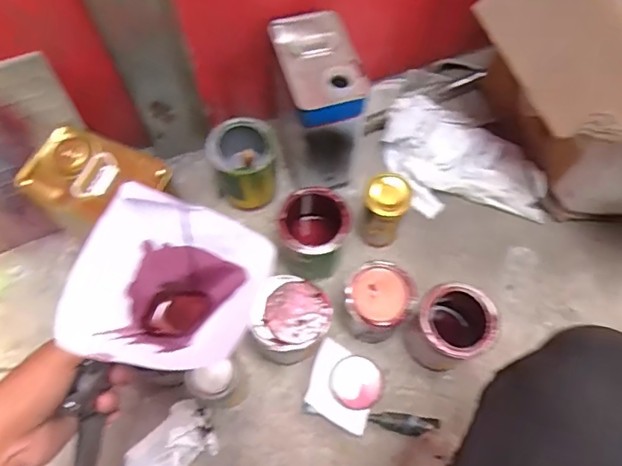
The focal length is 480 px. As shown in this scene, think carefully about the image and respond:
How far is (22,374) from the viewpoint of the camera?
0.343m

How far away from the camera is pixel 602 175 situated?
0.717 meters

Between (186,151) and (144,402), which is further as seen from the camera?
(186,151)

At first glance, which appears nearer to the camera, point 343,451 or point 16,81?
point 16,81

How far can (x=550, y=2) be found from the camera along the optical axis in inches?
25.62

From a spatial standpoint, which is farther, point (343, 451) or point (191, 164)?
point (191, 164)

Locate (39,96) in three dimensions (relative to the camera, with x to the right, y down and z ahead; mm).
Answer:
(-363, -183, 644)

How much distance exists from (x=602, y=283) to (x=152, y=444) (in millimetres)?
766

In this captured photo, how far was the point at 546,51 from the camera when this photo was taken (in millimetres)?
658

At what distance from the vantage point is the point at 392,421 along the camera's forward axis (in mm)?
699

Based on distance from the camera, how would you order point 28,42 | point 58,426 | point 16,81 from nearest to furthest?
point 58,426
point 16,81
point 28,42

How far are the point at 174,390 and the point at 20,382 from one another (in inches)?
16.94

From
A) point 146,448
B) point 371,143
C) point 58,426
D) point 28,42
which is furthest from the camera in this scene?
point 28,42

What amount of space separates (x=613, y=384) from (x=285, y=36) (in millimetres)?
570

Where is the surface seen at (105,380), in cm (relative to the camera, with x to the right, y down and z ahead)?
(-17.0, 12.2, 39.9)

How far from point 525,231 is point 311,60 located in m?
0.463

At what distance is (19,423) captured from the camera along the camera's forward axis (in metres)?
0.333

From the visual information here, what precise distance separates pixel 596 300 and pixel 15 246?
0.968m

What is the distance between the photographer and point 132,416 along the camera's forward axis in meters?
0.713

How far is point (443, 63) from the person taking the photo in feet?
3.091

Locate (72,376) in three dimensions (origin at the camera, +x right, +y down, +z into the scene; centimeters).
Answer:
(-17.8, 10.7, 35.9)

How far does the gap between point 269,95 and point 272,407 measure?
51.3 centimetres

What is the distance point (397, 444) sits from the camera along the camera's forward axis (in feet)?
2.294
